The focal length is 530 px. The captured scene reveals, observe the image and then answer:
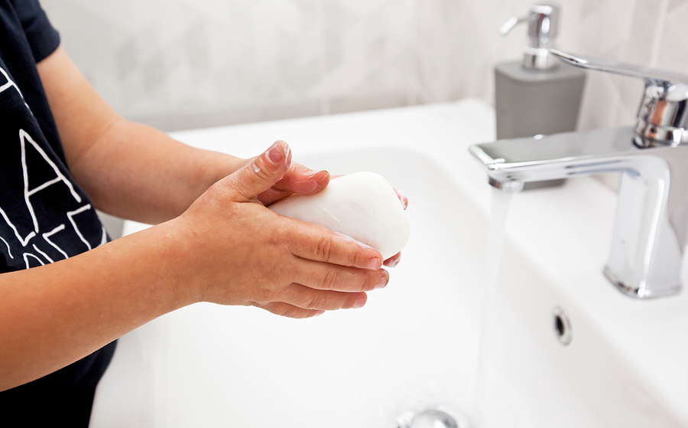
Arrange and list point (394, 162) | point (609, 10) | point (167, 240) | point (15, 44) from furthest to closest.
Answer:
point (394, 162) → point (609, 10) → point (15, 44) → point (167, 240)

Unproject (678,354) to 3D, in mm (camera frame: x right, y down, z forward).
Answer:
(239, 101, 378)

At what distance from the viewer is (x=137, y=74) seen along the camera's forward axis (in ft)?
3.14

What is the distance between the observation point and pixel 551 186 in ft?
1.95

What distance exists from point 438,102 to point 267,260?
744 millimetres

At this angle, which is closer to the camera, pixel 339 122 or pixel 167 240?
pixel 167 240

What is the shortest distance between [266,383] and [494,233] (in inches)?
9.4

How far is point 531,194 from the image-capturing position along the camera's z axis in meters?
0.59

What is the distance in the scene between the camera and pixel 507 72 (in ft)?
1.82

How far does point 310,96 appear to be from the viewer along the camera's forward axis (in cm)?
105

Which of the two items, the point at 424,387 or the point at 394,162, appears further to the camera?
the point at 394,162

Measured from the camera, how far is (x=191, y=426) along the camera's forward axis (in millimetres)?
423

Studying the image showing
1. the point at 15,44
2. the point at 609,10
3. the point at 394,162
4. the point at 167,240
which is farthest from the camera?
the point at 394,162

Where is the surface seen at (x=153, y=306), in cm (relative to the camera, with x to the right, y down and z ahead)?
(-11, 5, 31)

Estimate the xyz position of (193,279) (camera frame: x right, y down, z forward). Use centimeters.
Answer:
(-9, 4, 31)

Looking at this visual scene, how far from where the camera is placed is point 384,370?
0.49 m

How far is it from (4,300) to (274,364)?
0.86ft

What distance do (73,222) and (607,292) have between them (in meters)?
0.45

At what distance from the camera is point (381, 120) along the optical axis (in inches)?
31.2

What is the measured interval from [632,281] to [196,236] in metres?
0.35

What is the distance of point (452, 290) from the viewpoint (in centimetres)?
59

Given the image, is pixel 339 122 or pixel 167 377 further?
pixel 339 122

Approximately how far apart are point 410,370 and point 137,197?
30 centimetres
